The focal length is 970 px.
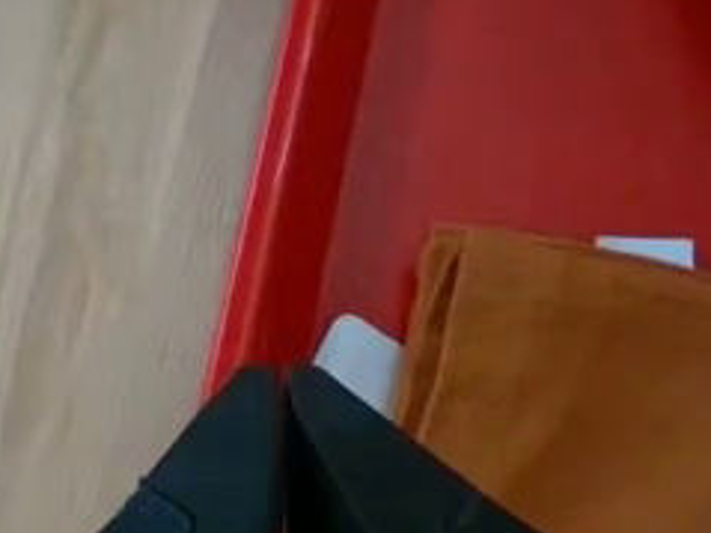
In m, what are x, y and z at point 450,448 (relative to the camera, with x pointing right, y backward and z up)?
(0.020, -0.218, -0.040)

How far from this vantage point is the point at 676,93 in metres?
0.267

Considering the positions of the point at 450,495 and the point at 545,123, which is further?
the point at 545,123

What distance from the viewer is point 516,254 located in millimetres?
220

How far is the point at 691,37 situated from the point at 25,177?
0.180 meters

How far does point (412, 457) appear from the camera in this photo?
0.276 feet

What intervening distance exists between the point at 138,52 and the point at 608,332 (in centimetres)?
13.7

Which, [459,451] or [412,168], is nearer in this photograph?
[459,451]

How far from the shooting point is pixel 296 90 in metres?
0.239

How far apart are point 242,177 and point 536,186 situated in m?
0.076

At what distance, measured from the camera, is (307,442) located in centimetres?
8.7

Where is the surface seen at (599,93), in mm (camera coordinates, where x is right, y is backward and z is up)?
(62, -264, 45)

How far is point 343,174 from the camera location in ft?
0.820

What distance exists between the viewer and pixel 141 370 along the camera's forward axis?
0.779ft

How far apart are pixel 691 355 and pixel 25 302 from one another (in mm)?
159

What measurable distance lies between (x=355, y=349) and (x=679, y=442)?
0.248 feet

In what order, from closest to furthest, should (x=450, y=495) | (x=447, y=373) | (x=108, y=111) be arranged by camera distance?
1. (x=450, y=495)
2. (x=447, y=373)
3. (x=108, y=111)

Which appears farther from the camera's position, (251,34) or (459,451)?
(251,34)

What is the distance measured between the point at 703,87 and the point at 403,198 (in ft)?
0.280

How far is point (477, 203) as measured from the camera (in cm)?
25.4

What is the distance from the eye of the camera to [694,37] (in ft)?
0.886

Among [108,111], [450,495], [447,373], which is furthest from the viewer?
[108,111]

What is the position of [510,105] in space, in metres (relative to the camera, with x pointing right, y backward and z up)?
(0.039, -0.260, 0.042)
